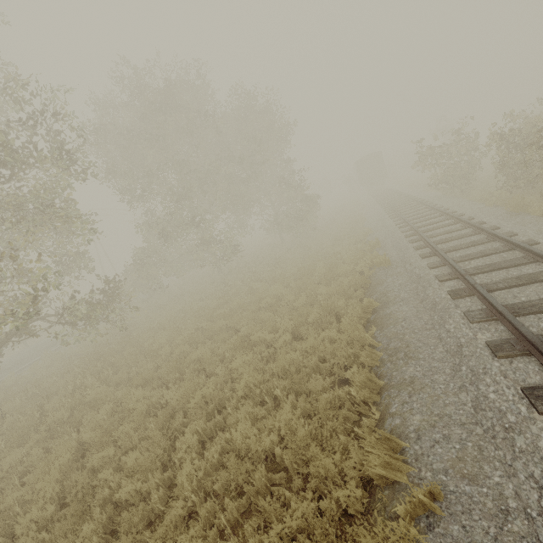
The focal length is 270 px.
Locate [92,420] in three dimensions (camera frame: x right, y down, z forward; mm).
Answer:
(-4689, 3890, 7094)

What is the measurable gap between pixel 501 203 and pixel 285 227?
524 inches

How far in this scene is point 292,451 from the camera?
4012mm

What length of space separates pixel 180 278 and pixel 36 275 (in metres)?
18.4

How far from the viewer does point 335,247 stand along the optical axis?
1572cm

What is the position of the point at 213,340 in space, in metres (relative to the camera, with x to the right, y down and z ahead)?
(-2.08, 2.48, 9.73)

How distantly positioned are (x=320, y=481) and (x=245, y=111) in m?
22.7

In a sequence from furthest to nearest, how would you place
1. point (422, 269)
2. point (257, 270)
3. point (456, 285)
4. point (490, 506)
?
point (257, 270) > point (422, 269) > point (456, 285) > point (490, 506)

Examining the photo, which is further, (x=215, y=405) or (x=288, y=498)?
(x=215, y=405)

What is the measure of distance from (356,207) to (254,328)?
2421cm

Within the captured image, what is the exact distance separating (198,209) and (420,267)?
12738 mm

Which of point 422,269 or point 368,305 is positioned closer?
point 368,305

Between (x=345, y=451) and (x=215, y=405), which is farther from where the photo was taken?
(x=215, y=405)

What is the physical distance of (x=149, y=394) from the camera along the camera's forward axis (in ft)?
24.4

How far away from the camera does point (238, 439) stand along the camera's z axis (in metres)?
4.83

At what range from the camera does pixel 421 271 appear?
7.92 m

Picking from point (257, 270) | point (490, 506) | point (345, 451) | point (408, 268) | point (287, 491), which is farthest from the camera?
point (257, 270)

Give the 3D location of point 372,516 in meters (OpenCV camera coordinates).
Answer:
(1.22, 2.98, 3.30)

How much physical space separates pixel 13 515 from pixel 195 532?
13.9 ft

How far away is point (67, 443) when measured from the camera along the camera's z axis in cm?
627

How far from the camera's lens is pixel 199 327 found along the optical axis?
11758 mm

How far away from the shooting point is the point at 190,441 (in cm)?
515
